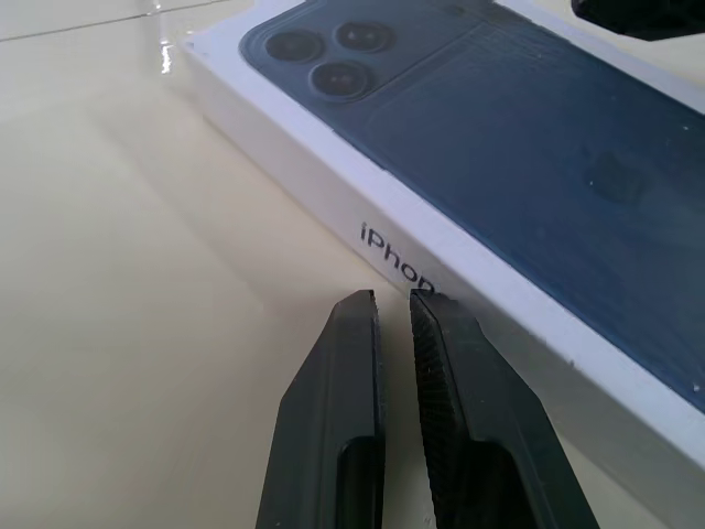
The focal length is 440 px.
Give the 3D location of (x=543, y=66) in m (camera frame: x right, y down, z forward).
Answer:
(0.052, -0.055, 0.116)

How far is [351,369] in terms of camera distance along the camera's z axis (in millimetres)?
67

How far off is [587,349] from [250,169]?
9.7 centimetres

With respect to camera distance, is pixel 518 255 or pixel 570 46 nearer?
pixel 518 255

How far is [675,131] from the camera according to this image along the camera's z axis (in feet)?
0.358

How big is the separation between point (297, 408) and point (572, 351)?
0.050 metres

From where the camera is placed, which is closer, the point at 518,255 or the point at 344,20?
the point at 518,255

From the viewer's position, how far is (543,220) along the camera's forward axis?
9.0 cm

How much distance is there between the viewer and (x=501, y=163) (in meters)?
0.098

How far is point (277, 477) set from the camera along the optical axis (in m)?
0.056

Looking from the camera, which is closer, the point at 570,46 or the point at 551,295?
the point at 551,295

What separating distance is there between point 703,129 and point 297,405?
0.122 m

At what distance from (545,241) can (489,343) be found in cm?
2.9

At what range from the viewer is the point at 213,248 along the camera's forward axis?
11.1cm

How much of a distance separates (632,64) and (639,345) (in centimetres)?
9.0

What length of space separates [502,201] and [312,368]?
54mm

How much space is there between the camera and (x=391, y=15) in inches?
4.84

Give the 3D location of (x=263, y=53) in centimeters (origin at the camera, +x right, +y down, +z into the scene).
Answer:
(-2.4, -5.6, 11.3)

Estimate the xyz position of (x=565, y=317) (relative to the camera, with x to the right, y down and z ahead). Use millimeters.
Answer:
(39, 10, 80)

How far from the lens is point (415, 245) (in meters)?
0.089

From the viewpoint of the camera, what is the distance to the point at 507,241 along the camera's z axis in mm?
88
